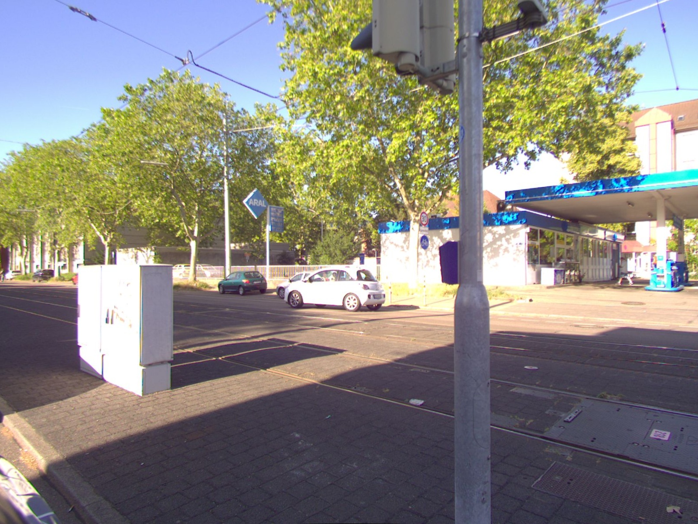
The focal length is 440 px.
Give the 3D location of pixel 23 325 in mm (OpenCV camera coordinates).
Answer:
(-8156, 1565, 11045)

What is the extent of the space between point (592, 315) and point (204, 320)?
38.2 ft

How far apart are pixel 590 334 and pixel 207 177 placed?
29441 millimetres

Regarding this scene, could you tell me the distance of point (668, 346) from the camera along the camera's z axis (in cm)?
738

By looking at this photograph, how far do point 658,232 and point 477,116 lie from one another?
58185mm

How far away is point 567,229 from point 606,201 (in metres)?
4.91

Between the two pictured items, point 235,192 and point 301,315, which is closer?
point 301,315

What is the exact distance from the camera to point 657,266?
46539 millimetres

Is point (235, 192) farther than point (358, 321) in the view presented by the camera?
Yes

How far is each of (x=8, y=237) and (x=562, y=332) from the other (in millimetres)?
74098

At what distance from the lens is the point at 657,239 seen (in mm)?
48674

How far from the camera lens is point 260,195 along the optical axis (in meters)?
31.0

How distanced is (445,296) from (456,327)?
10039mm

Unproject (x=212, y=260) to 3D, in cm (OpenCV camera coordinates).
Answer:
(-1570, -14, 5033)

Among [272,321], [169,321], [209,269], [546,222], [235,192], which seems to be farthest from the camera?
[209,269]

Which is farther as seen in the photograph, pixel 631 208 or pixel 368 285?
pixel 631 208

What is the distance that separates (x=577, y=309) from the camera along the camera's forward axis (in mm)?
14989

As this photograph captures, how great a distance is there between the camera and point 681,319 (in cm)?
1230

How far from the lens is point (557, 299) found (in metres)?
17.8

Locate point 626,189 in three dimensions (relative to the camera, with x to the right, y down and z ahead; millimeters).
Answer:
(12466, -3147, 19348)

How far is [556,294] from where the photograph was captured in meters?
19.0

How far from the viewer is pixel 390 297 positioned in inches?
565

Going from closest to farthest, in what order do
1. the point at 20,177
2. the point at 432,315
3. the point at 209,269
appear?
1. the point at 432,315
2. the point at 209,269
3. the point at 20,177
